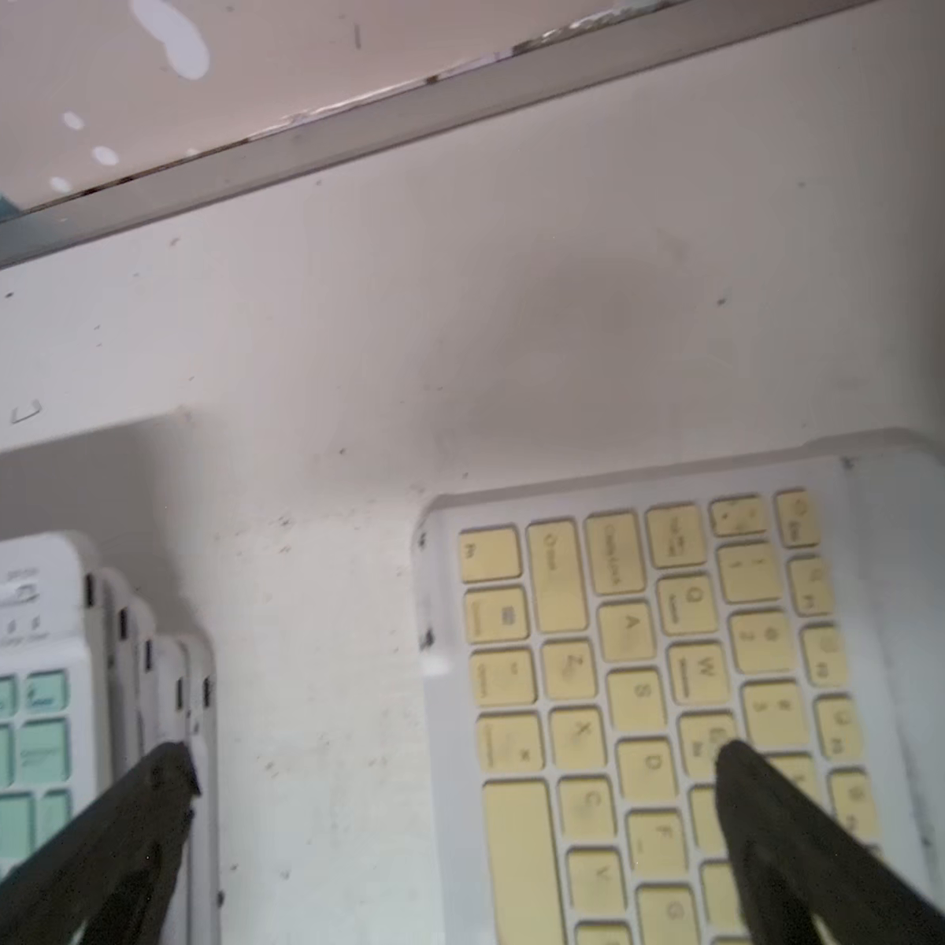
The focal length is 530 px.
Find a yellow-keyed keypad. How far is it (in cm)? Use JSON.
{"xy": [688, 612], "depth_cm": 14.6}
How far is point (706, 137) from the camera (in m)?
0.166
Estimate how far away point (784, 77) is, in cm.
16.4
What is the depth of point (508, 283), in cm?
17.3
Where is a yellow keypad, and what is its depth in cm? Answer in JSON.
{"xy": [489, 549], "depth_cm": 15.9}
